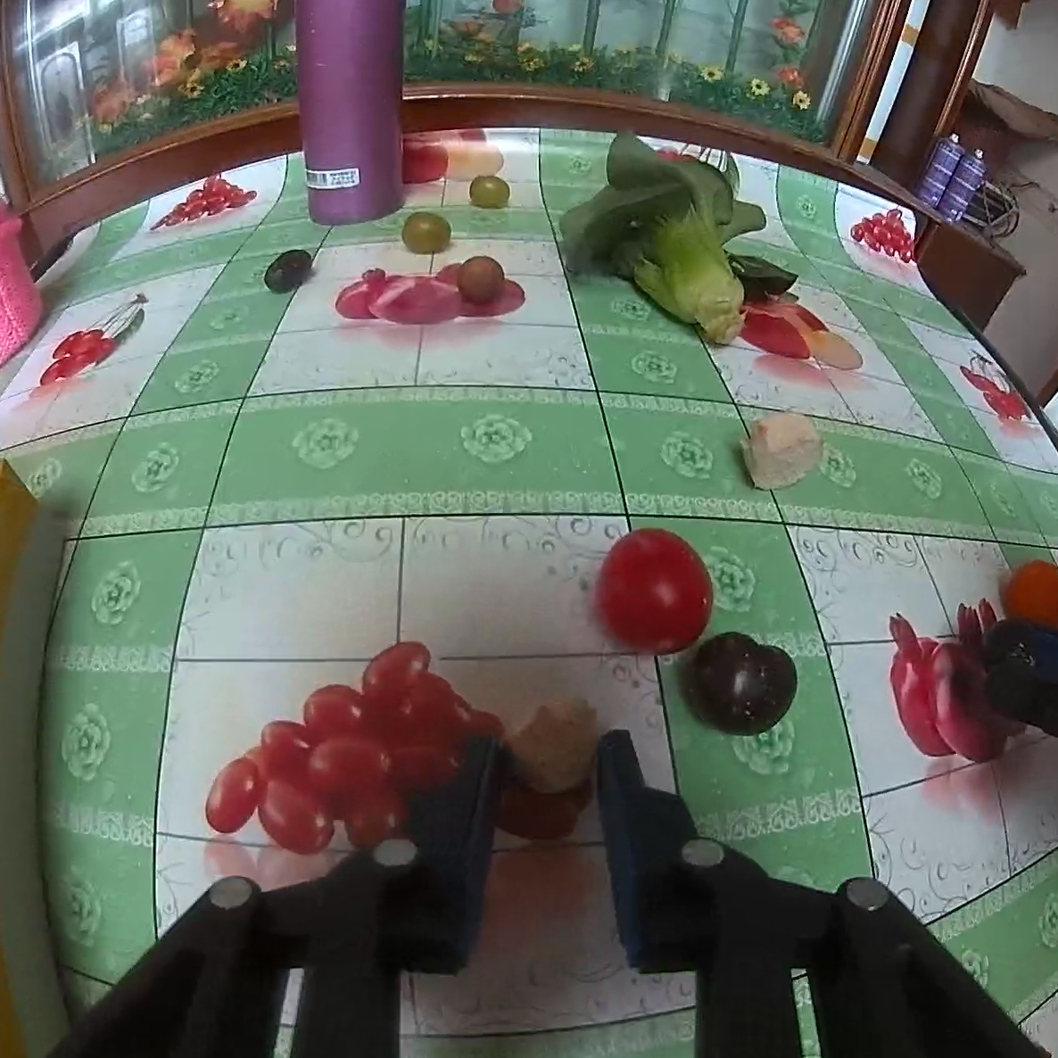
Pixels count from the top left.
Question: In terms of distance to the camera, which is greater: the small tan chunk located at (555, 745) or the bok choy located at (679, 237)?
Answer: bok choy

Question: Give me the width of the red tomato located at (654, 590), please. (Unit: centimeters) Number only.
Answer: 3.0

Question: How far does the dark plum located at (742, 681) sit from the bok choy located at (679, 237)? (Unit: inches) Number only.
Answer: 8.0

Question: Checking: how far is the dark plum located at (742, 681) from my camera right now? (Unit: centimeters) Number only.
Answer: 12.4

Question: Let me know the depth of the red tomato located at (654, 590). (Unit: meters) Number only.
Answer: 0.129

